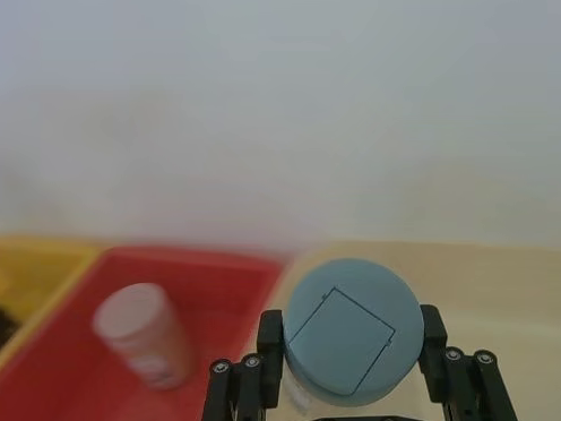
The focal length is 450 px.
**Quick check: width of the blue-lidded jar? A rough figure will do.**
5 centimetres

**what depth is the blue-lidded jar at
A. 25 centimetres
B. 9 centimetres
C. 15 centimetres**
C.

